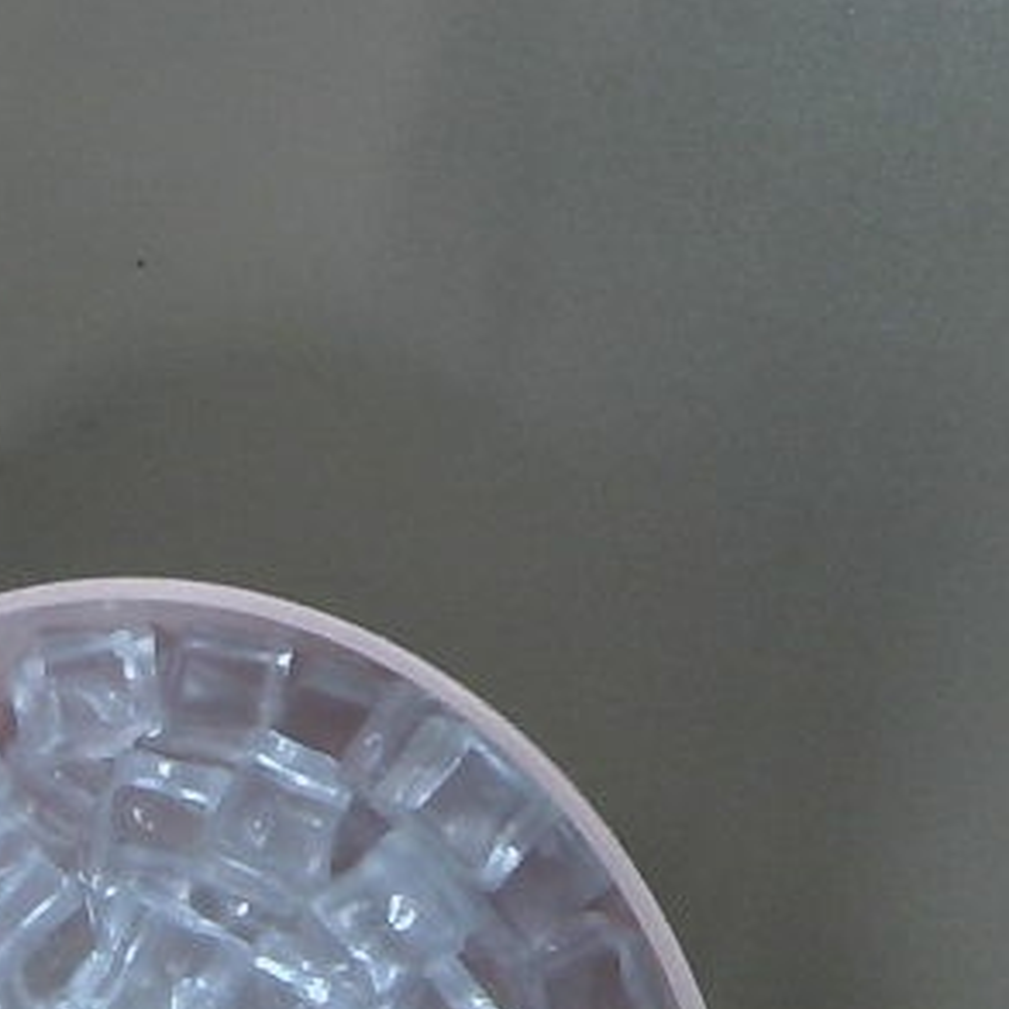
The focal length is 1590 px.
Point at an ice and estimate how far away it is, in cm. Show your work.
Location: (452, 783)
Endpoints: (403, 750), (525, 847)
Size in the image = √((525 - 403)² + (847 - 750)²) = 156 px
Physical size ≈ 2.7 cm
Distance from the camera = focal length · physical size / size in the image = 1590 · 2.7 / 156 = 27.5 cm
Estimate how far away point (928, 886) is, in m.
0.33
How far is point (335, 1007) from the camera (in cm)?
28.9
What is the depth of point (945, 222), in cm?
34.3
